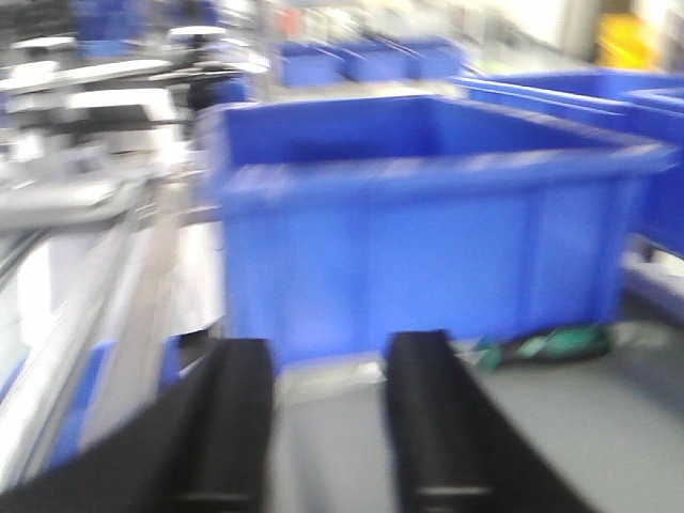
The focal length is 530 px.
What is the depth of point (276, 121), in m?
0.782
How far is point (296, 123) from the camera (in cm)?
78.9
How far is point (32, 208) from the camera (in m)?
0.847
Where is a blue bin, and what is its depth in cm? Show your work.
Position in the image: (381, 216)
Opposite edges: (225, 238), (638, 187)
Span in pixels = sqrt((638 - 225)**2 + (238 - 187)**2) = 416 px
Physical span ~ 31.3 cm
Depth = focal length * physical span / span in pixels = 530 * 31.3 / 416 = 39.9 cm
